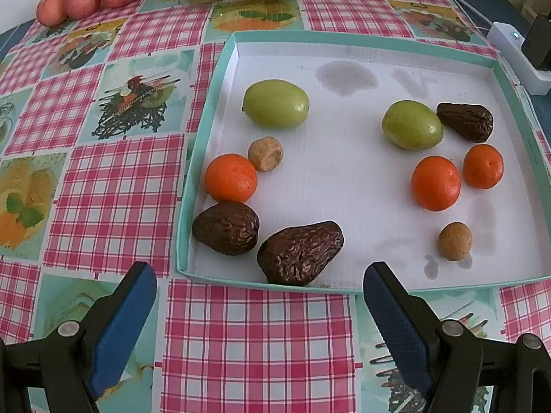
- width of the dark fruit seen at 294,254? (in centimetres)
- It's about 3.5 centimetres across.
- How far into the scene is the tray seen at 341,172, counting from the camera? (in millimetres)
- Roughly 228 millimetres from the viewpoint.
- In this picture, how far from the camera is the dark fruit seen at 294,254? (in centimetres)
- 17.3 centimetres or so.
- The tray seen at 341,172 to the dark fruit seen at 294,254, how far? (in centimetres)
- I'd say 8.5 centimetres.
